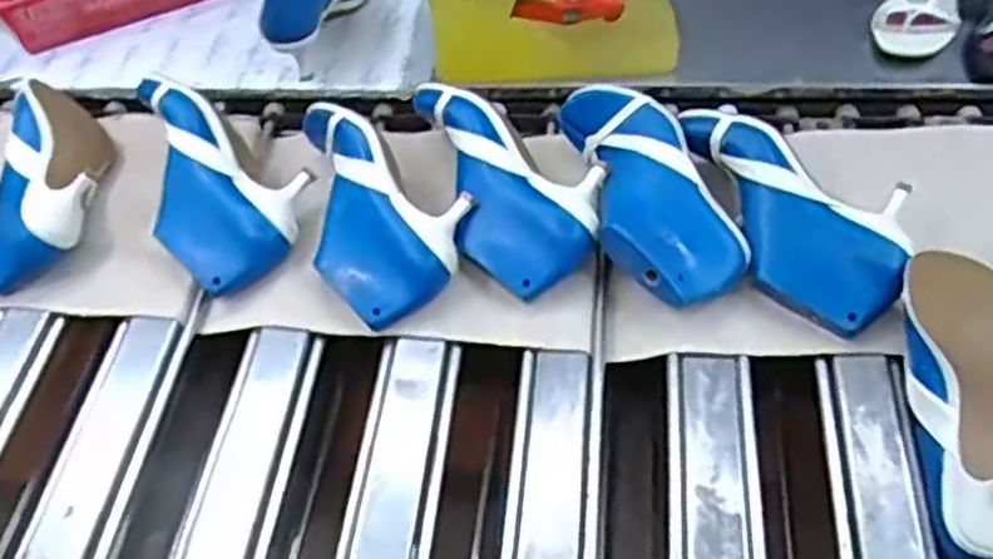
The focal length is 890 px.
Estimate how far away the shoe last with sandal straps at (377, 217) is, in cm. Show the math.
Edges: (368, 120), (368, 327)
Actual size ≈ 20.3 cm
Size in pixels = 327 - 120 = 207 px
Depth = focal length · actual size / size in pixels = 890 · 20.3 / 207 = 87.3 cm
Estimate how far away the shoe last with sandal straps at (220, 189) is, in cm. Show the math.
Edges: (137, 88), (295, 201)
Actual size ≈ 19.6 cm
Size in pixels = √((295 - 137)² + (201 - 88)²) = 194 px
Depth = focal length · actual size / size in pixels = 890 · 19.6 / 194 = 89.9 cm
